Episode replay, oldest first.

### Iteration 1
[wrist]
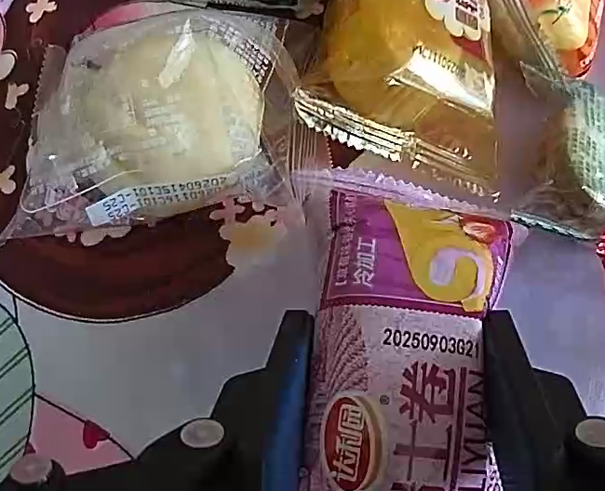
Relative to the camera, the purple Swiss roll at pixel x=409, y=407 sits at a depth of 10 centimeters.

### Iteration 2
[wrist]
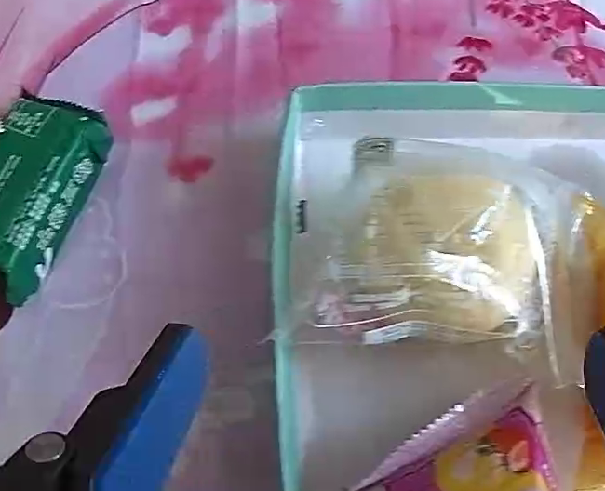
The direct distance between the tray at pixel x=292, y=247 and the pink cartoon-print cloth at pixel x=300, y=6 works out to 13 centimeters.
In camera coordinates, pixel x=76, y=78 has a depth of 24 centimeters.
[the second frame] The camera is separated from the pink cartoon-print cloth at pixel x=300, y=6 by 25 centimeters.

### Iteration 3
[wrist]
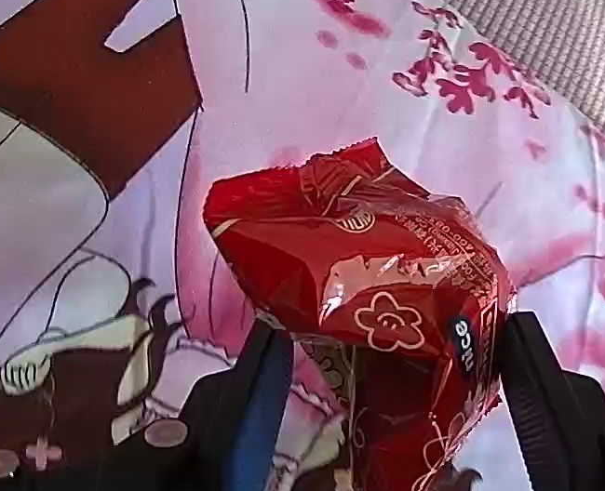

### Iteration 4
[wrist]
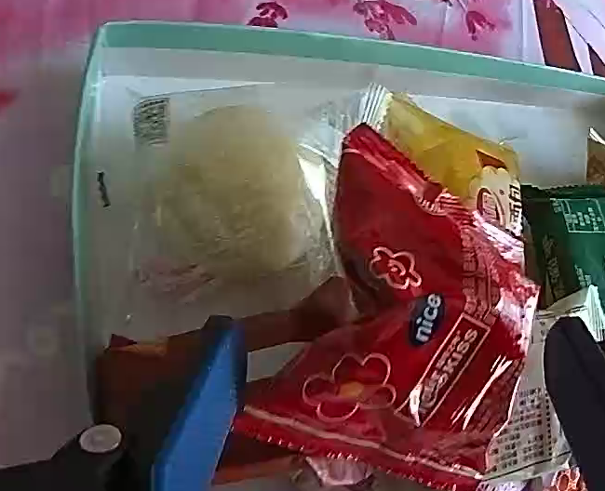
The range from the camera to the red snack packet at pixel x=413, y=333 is 12 centimeters.
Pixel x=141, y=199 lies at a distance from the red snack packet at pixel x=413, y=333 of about 10 centimeters.
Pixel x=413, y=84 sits 25 centimeters from the camera.
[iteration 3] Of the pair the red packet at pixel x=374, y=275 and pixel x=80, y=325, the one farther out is pixel x=80, y=325.
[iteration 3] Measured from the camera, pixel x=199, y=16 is 22 centimeters away.
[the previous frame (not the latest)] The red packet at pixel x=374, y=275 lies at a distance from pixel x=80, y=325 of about 12 centimeters.
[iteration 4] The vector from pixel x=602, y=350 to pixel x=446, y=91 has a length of 19 centimeters.
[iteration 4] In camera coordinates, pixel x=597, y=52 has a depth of 33 centimeters.
